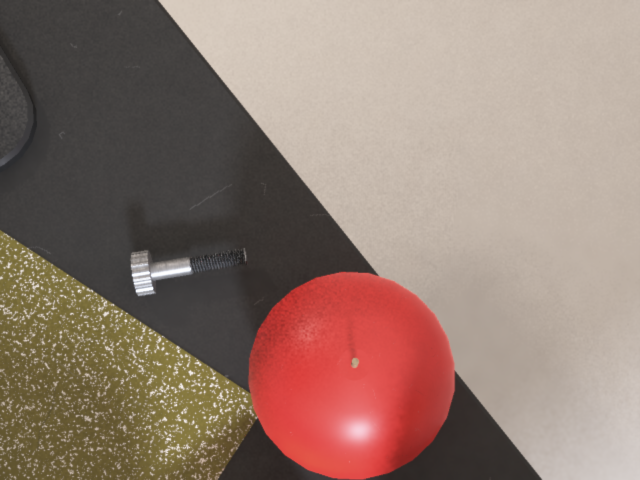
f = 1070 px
depth of the bolt at <177, 267> ... 0.462m
the spot at pixel <469, 395> depth ... 0.464m
distance camera to the spot at pixel <317, 436> ... 0.395m
Euclidean distance the spot at pixel <582, 296> to the bolt at <177, 267> ... 0.959m
closer to viewer the spot at pixel <622, 354> vs the spot at pixel <58, 342> ... the spot at pixel <58, 342>
the spot at pixel <545, 1> depth from viewpoint ... 1.425m
the spot at pixel <120, 43> distance to camera ... 0.500m
